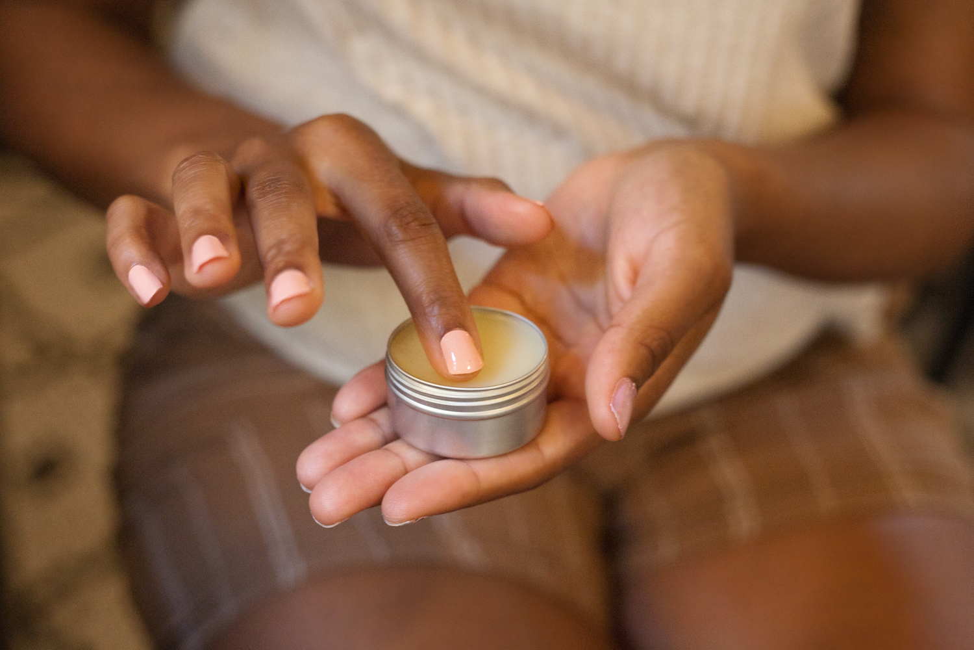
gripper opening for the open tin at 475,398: 5.2 centimetres
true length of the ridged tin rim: 4.9 centimetres
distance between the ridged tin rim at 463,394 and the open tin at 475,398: 0.4 centimetres
